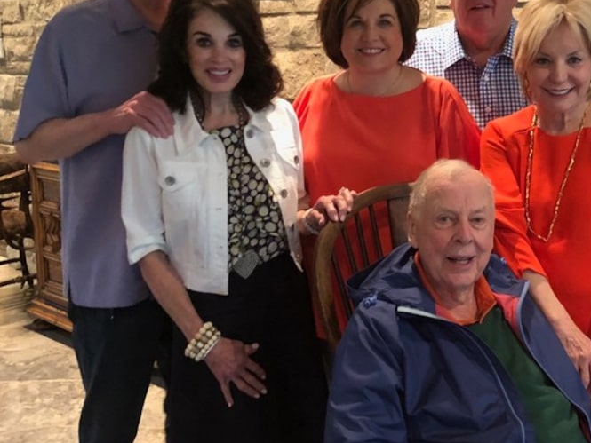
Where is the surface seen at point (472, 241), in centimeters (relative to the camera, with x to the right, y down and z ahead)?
(30, 3, 142)

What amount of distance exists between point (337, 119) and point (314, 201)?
7.7 inches

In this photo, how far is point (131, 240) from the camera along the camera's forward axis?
1755 millimetres

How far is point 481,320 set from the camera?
1.47 metres

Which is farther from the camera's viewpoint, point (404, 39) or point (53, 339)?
point (53, 339)

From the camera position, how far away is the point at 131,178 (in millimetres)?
1746

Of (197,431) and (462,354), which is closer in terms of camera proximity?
(462,354)

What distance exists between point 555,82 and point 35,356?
3.28 metres

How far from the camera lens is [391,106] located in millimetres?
1925

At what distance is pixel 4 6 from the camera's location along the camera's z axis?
5060 mm

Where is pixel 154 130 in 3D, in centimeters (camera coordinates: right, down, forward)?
(-28, -18, 173)

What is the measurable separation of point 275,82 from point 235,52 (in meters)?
0.14

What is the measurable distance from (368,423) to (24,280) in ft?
13.6

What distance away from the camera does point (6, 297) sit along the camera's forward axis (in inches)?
204

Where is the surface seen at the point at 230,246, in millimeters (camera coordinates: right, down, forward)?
(-130, 50, 1764)

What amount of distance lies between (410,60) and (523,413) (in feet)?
3.68

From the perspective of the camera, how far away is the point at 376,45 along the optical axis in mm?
1876

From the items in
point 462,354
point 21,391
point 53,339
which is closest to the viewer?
point 462,354

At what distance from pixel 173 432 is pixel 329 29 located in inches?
37.1

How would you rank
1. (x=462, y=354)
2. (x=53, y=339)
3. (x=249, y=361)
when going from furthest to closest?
(x=53, y=339)
(x=249, y=361)
(x=462, y=354)

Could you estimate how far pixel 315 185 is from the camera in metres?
1.97

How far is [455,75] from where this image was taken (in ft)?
7.20
